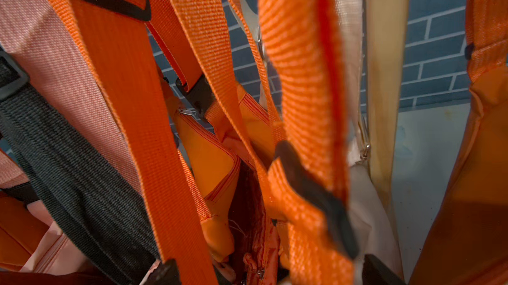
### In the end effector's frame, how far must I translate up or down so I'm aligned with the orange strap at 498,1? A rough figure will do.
10 cm up.

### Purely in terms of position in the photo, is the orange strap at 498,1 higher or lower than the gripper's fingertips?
Higher.

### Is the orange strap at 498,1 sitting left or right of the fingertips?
Right.

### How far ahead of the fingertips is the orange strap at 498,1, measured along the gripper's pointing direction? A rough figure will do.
9 cm.

